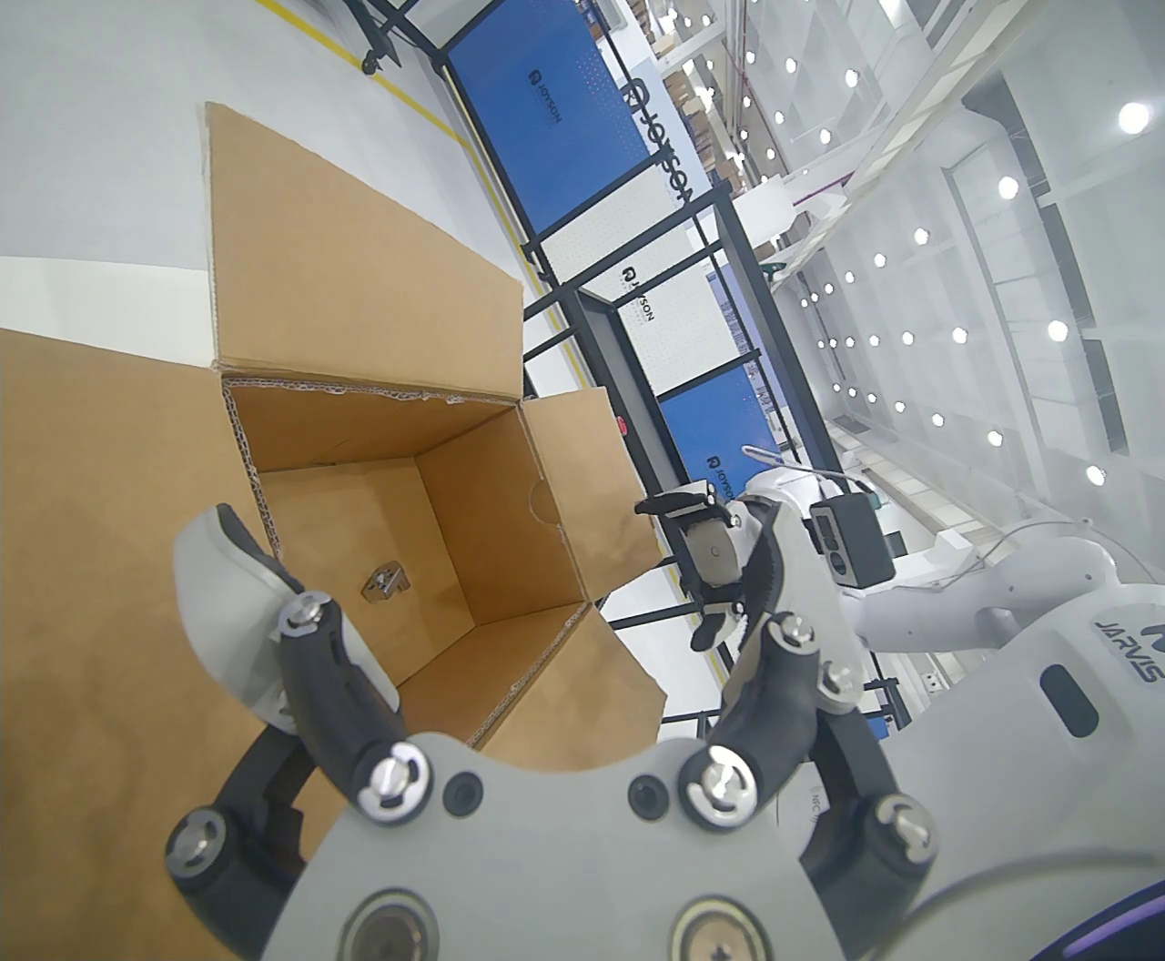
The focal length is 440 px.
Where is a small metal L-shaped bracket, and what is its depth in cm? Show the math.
Pixel: (386, 581)
Opposite edges: (361, 594), (405, 571)
Size in pixels = √((405 - 361)² + (594 - 571)²) = 50 px
True size ≈ 4.8 cm
Depth = focal length · true size / size in pixels = 440 · 4.8 / 50 = 42.2 cm
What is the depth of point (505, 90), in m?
2.786
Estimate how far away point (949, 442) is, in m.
4.930
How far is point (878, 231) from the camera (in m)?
4.591
